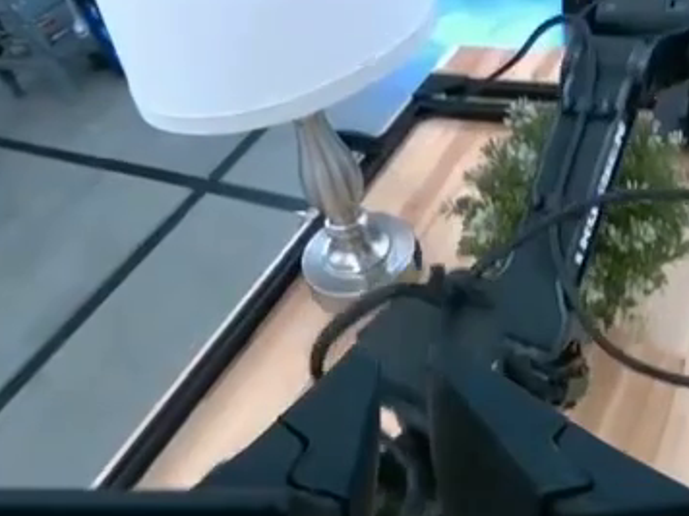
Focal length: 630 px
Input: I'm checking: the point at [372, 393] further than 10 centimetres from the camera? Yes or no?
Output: No
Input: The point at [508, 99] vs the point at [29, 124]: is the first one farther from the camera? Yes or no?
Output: No
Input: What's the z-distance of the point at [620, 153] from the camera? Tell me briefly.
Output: Around 37.5 centimetres.
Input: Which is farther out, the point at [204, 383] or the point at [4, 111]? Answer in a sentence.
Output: The point at [4, 111] is further.
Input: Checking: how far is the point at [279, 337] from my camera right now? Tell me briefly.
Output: Maybe 67.0 centimetres.
